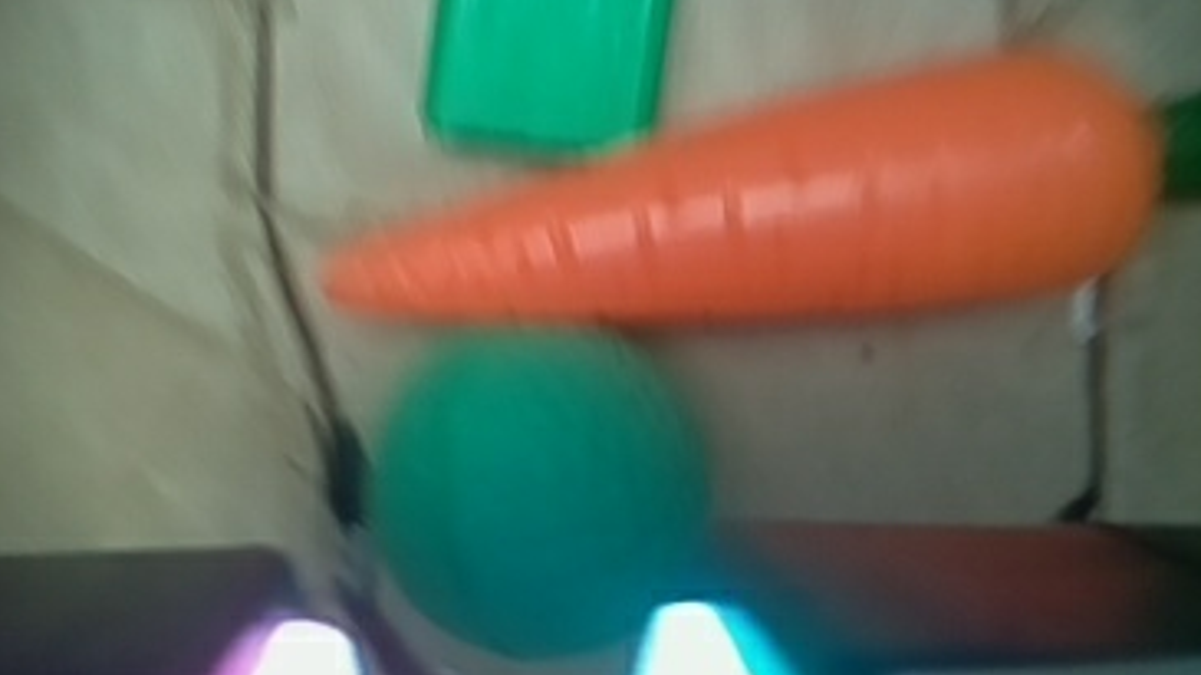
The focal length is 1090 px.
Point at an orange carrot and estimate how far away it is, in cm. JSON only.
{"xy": [1001, 172], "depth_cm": 12.0}
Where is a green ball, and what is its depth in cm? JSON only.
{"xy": [600, 482], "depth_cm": 12.1}
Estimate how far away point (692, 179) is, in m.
0.127
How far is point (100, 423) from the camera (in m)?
0.154
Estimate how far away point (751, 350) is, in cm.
14.2
